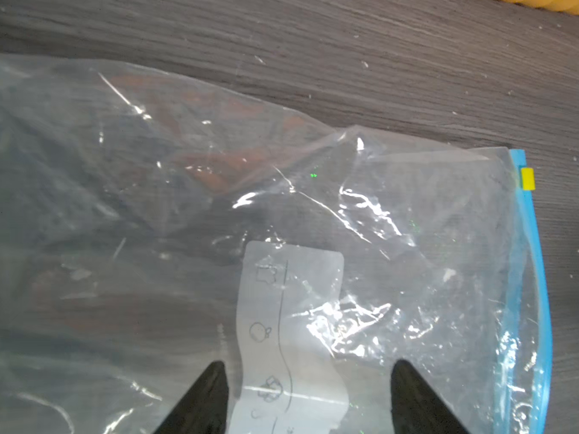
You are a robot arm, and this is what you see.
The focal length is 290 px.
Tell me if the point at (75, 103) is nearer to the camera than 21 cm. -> yes
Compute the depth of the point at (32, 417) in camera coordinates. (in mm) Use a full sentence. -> From where the picture was taken, the point at (32, 417) is about 119 mm away.
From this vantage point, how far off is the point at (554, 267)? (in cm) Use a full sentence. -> The range from the camera to the point at (554, 267) is 20 cm.
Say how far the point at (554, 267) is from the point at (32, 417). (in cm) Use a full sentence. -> The actual distance between the point at (554, 267) and the point at (32, 417) is close to 31 cm.
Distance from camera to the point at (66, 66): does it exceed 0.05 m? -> yes
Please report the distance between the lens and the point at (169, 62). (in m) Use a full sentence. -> The camera is separated from the point at (169, 62) by 0.13 m.
